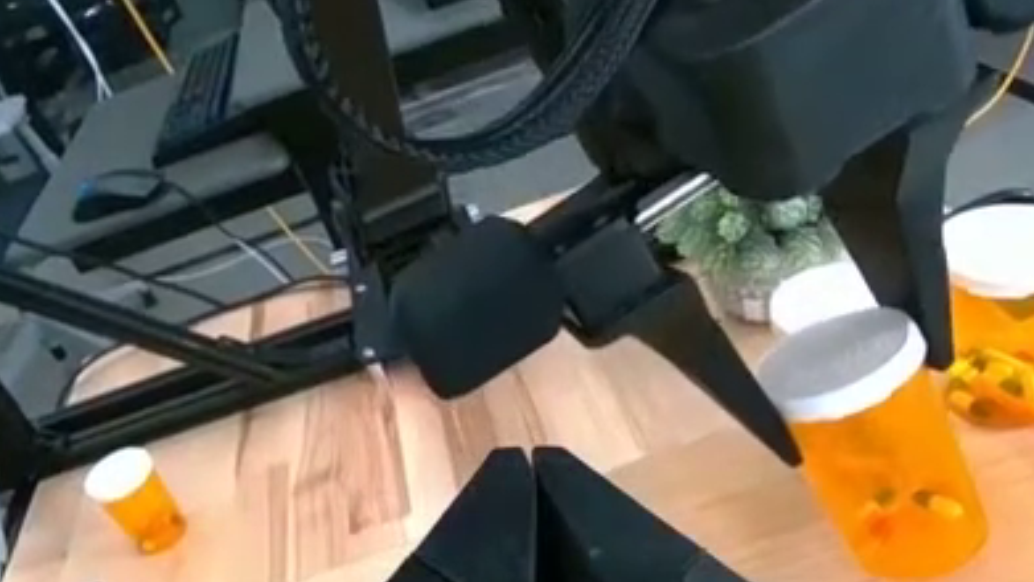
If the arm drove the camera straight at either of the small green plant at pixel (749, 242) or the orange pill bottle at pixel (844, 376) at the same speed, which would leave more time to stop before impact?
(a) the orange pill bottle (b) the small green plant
(b)

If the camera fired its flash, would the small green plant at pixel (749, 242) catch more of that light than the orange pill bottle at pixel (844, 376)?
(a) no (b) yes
(a)

